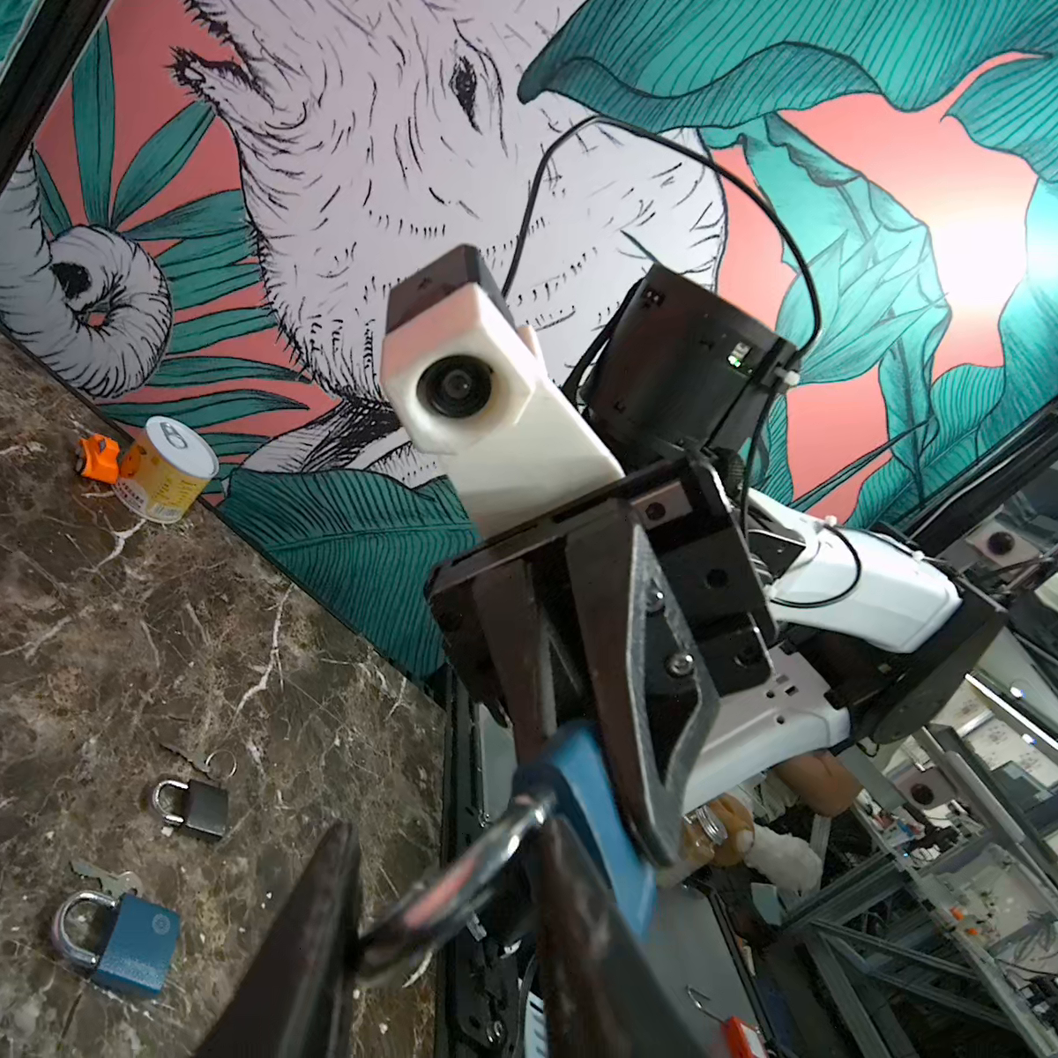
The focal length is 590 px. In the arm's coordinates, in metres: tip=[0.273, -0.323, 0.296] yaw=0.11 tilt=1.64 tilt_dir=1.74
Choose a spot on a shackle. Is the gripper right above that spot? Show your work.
Shackle: pixel (465, 881)
Going straight down, the gripper lands: below the image
Gap right in the image ≈ 0.000 m
Gap up in the image ≈ -0.008 m (measured parallel to the ground, though from here the point appears above the landing spot)
Image right, in the arm's axes = (cos(yaw), sin(yaw)) = (cos(0.11), sin(0.11)) = (0.994, 0.110)
Image up, in the arm's axes = (-sin(yaw), cos(yaw)) = (-0.110, 0.994)
Move = gap right * image right + gap up * image up = 0.000 * (0.994, 0.110) + (-0.008) * (-0.110, 0.994) = (0.001, -0.008) m
Target = tip + move = (0.273, -0.323) + (0.001, -0.008) = (0.274, -0.331) m
Distance to move = sqrt(0.001^2 + (-0.008)^2) = 0.008 m
Lined up (within 0.02 m)? 0.008 < 0.02, so yes
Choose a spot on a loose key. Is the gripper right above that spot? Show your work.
Loose key: pixel (100, 877)
Going straight down, the gripper lands: below the image
Gap right in the image ≈ -0.001 m
Gap up in the image ≈ 0.169 m
Image right, in the arm's axes = (cos(yaw), sin(yaw)) = (cos(0.11), sin(0.11)) = (0.994, 0.110)
Image up, in the arm's axes = (-sin(yaw), cos(yaw)) = (-0.110, 0.994)
Move = gap right * image right + gap up * image up = -0.001 * (0.994, 0.110) + 0.169 * (-0.110, 0.994) = (-0.020, 0.168) m
Target = tip + move = (0.273, -0.323) + (-0.020, 0.168) = (0.253, -0.155) m
Distance to move = sqrt((-0.020)^2 + 0.168^2) = 0.169 m
Lined up (within 0.02 m)? 0.169 >= 0.02, so no
